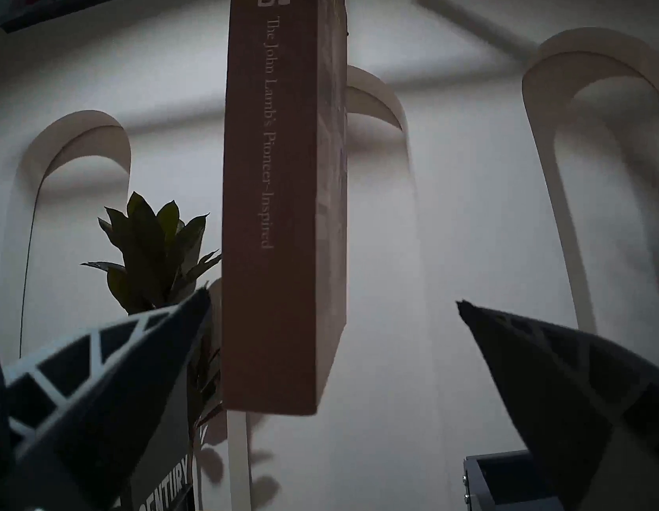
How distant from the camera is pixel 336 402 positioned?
62.38 inches

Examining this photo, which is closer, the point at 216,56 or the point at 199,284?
the point at 199,284

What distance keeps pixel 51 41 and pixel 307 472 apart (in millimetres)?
2770

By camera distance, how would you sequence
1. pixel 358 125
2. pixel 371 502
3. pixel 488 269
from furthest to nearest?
pixel 358 125, pixel 371 502, pixel 488 269

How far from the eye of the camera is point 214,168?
1649mm

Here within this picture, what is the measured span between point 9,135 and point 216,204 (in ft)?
4.843

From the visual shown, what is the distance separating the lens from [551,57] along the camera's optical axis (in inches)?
65.60

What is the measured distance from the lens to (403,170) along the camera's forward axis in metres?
1.686

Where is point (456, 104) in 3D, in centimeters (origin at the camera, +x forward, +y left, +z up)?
(151.1, -53.1, 62.0)

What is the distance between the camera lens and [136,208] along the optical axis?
1.273 metres

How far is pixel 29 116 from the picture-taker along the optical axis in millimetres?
1932

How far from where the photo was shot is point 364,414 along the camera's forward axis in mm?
1556

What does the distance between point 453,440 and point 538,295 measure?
0.581 metres

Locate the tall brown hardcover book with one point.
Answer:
(282,159)

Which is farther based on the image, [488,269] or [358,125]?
[358,125]

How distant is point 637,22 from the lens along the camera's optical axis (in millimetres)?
1426

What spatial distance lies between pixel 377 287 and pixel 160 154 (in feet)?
3.796

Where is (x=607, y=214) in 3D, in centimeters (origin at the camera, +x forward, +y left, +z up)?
(150.9, -118.6, 15.3)
